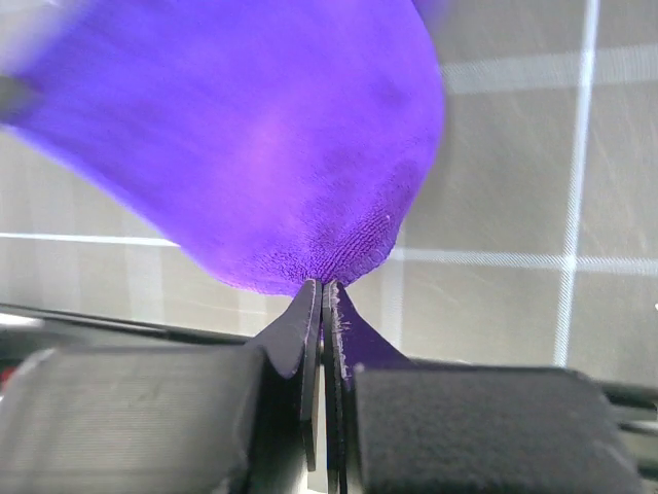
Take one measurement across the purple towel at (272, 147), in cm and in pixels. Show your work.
Real size: about 23.3 cm
Opposite edges: (39, 147), (437, 147)
Apparent size = 437 - 39 = 398 px
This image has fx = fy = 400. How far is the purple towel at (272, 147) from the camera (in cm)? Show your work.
Depth = focal length * real size / apparent size = 400 * 23.3 / 398 = 23.4 cm
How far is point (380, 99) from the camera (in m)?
0.234
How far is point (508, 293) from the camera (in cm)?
25.0
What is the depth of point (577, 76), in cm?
22.2
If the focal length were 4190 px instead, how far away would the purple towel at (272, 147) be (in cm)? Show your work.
Depth = focal length * real size / apparent size = 4190 * 23.3 / 398 = 245.3 cm
